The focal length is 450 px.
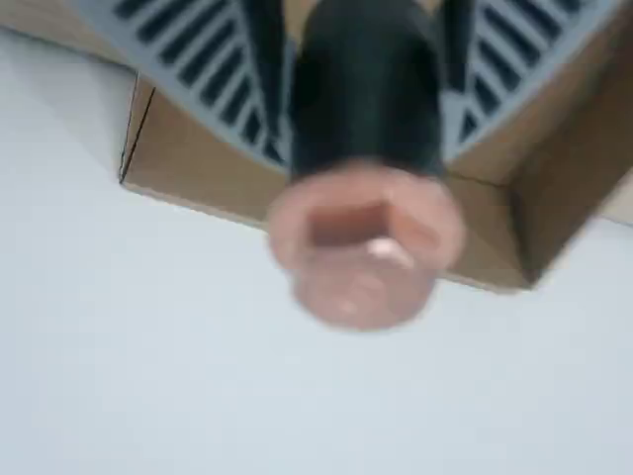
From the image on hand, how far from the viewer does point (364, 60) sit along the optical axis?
10.6 cm

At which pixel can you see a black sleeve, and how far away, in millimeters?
[363,109], 101 millimeters

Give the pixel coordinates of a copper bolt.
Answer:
(363, 247)

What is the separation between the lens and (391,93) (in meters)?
0.103

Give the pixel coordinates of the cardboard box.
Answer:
(197, 173)
